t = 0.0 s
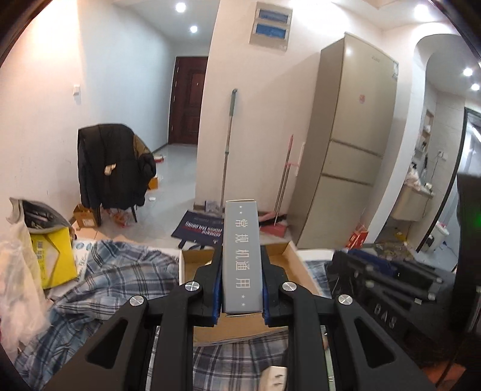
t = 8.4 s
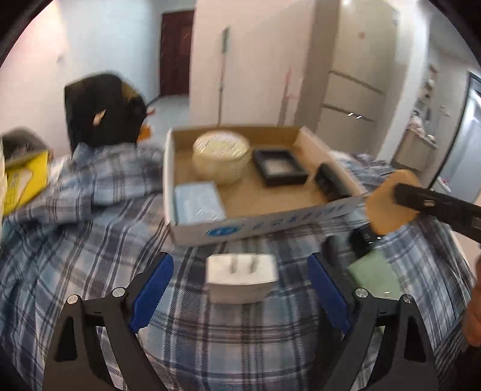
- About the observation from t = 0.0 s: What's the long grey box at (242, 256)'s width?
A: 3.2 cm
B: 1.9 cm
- B: 1.9 cm
